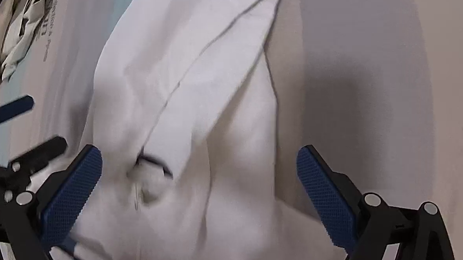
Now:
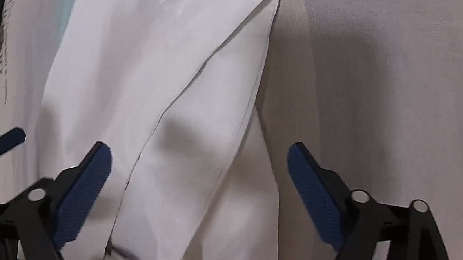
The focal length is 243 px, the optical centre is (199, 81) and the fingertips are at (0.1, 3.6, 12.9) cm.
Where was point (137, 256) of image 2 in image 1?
[164, 161]
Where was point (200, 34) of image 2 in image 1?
[232, 2]
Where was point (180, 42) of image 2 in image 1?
[220, 6]
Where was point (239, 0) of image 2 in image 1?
out of view
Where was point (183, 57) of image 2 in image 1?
[220, 16]
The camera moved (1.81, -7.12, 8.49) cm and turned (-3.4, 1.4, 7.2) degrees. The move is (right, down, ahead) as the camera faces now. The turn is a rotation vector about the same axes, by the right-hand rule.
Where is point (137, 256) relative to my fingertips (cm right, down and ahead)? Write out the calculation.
Same point in image 1: (164, 161)
Lens distortion: too large to triangulate
Estimated depth ≈ 15.4 cm
Right of the camera ≈ -5.1 cm
Down from the camera ≈ 14.2 cm
Offset = (right, down, depth) − fingertips = (-5.1, 14.2, 15.4) − (0.1, 3.6, 12.9) = (-5.2, 10.6, 2.5) cm
Between the fingers? no
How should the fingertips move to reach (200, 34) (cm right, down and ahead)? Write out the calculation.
Same point in image 1: (232, 2)
Lens distortion: too large to triangulate
Estimated depth ≈ 16.2 cm
Right of the camera = (x − centre x) × depth ÷ focal length = (200 − 199) × 16.2 ÷ 243 = 0.1 cm
Down from the camera = (y − centre y) × depth ÷ focal length = (34 − 81) × 16.2 ÷ 243 = -3.1 cm
Offset = (right, down, depth) − fingertips = (0.1, -3.1, 16.2) − (0.1, 3.6, 12.9) = (0.0, -6.7, 3.3) cm
Between the fingers? no
